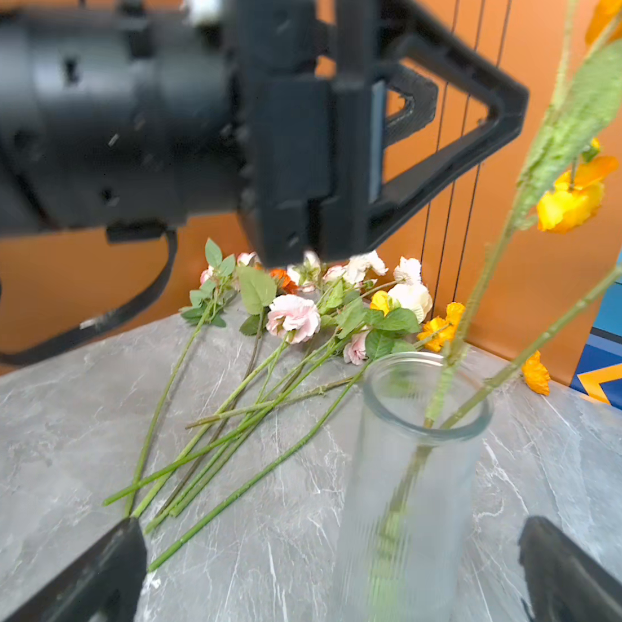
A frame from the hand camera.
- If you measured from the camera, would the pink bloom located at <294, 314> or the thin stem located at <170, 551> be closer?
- the thin stem
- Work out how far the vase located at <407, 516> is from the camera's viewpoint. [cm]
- 20.2 cm
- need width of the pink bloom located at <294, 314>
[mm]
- 77 mm
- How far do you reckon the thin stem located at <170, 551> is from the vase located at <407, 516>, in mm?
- 233 mm
